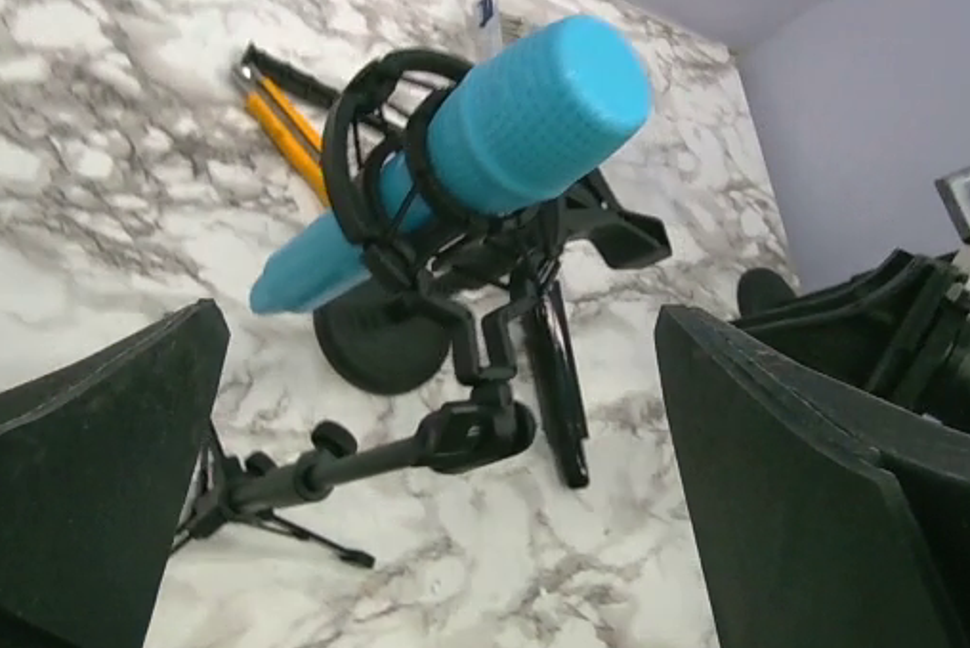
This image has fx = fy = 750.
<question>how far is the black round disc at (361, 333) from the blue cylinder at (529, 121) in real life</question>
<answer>Around 34.8 centimetres.</answer>
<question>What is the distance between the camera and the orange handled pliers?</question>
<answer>Around 54.8 centimetres.</answer>
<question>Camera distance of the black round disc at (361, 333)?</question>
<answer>Around 51.8 centimetres.</answer>
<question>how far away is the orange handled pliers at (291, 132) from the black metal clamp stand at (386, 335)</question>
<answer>Around 16.4 centimetres.</answer>
